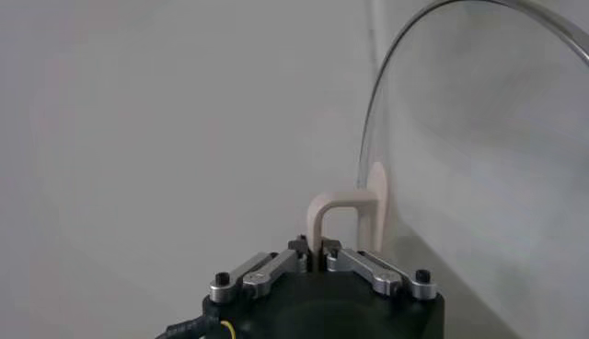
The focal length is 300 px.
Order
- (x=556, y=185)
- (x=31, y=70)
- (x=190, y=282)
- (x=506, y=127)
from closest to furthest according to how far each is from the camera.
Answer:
(x=556, y=185) < (x=506, y=127) < (x=31, y=70) < (x=190, y=282)

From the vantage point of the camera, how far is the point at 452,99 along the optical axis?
0.32 metres

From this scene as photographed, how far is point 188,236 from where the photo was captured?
58.0 cm

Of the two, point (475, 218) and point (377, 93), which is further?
point (377, 93)

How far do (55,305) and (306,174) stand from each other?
56.2cm

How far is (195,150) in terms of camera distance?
0.54 m

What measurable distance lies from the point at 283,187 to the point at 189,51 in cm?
28.5

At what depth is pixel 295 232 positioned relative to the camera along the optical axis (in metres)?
0.60

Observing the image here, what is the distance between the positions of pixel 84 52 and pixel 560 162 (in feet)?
2.05

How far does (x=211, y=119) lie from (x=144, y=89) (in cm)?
11.8

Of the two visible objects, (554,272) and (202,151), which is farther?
(202,151)

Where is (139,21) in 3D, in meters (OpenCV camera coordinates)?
(-0.254, -0.242, 0.481)

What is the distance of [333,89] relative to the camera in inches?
21.04

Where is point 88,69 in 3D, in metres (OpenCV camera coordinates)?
(-0.344, -0.169, 0.493)

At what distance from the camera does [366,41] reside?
1.700 feet

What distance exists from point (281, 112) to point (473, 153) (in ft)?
1.07

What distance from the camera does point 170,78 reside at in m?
0.51

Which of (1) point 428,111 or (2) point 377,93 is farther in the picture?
(2) point 377,93

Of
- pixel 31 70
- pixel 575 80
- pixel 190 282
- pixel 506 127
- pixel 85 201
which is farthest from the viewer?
pixel 190 282

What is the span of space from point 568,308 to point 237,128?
1.555 ft

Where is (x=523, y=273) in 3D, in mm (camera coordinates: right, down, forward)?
(199, 88, 263)

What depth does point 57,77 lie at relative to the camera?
0.49 m

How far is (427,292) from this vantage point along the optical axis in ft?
0.50
